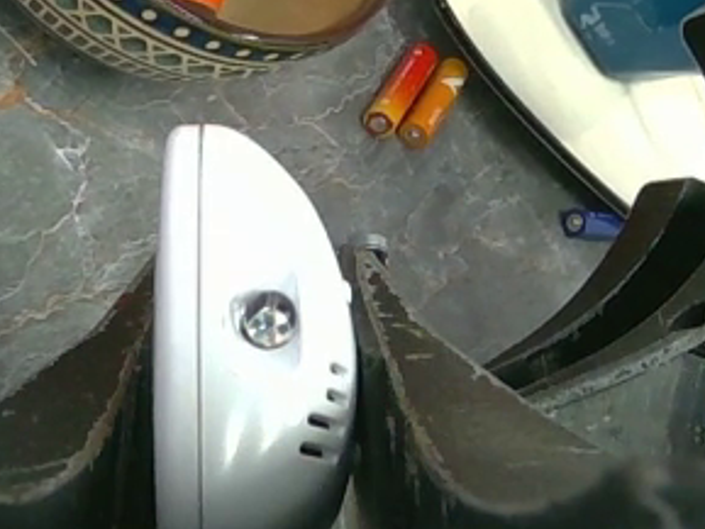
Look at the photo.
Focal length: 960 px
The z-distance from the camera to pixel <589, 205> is 37.1 centimetres.
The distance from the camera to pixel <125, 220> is 22.5 centimetres.
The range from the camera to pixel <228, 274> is 8.7 centimetres.
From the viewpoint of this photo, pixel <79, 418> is 8.7 centimetres away.
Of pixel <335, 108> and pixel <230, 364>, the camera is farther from pixel <335, 108>.
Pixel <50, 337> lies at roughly 20.3 centimetres from the camera.
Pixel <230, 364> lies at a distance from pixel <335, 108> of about 21.3 centimetres.
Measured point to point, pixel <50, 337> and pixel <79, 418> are 12.2 centimetres apart.
